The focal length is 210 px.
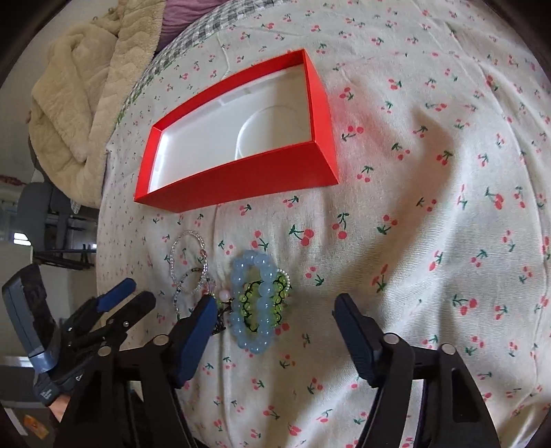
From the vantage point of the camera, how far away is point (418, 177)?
10.8cm

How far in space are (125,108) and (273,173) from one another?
48.8cm

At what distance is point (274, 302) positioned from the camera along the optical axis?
0.149 metres

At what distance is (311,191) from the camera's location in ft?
0.498

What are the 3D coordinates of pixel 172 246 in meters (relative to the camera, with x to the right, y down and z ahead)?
(-0.115, 0.005, 0.214)

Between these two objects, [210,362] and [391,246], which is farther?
[210,362]

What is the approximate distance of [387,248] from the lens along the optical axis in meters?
0.114

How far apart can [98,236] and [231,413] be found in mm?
513

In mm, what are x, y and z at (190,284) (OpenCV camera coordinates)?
(-86, 42, 199)

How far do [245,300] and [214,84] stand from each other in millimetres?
183

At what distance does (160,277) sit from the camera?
22.0 centimetres

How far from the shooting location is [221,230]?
18.2cm

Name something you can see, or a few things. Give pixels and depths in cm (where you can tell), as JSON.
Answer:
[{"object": "bed", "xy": [430, 206], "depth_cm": 9.5}, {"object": "empty red box", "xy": [238, 179], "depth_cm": 13.7}, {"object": "bracelets", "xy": [255, 303]}]

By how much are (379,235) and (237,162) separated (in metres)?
0.095

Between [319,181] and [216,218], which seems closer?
[319,181]

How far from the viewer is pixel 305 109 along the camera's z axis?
0.383 ft

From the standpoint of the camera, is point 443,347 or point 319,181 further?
point 319,181

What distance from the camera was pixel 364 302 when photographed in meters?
0.113
